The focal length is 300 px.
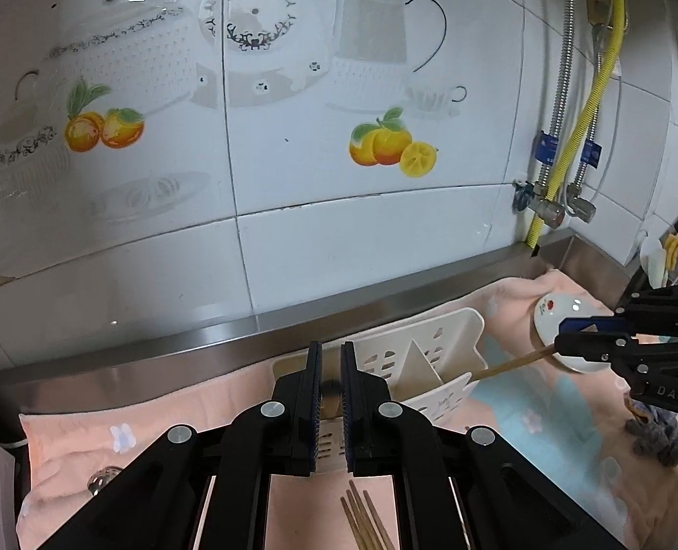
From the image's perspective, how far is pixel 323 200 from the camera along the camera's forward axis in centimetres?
25.6

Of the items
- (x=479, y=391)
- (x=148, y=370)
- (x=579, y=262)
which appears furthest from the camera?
(x=579, y=262)

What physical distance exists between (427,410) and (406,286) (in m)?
0.15

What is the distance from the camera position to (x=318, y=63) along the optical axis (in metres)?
0.18

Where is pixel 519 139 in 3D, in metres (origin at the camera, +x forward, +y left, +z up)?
(0.309, -0.236, 0.176)

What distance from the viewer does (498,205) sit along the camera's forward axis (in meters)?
0.36

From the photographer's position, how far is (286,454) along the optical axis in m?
0.07

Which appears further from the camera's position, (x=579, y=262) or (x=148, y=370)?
(x=579, y=262)

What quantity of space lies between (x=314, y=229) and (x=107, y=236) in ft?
0.60

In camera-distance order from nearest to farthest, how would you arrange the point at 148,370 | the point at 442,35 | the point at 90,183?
the point at 90,183 → the point at 442,35 → the point at 148,370

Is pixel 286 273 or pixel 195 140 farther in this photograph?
pixel 286 273

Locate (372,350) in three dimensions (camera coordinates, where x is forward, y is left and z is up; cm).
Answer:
(25.2, -2.9, -6.5)

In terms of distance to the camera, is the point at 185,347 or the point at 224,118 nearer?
the point at 224,118

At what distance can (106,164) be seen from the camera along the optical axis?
0.16 meters

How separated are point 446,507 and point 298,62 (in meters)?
0.25

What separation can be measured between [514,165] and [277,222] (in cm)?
31.6

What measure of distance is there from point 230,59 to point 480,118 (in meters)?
0.26

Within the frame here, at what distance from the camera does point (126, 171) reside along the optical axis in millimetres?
168

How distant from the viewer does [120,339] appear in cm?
23.9

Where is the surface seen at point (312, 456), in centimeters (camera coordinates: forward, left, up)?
(6.8, 0.7, -4.8)

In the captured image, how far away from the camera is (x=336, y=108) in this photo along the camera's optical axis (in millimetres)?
211

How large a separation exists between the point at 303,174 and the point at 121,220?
15.3 cm

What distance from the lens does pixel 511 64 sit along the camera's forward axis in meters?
0.24
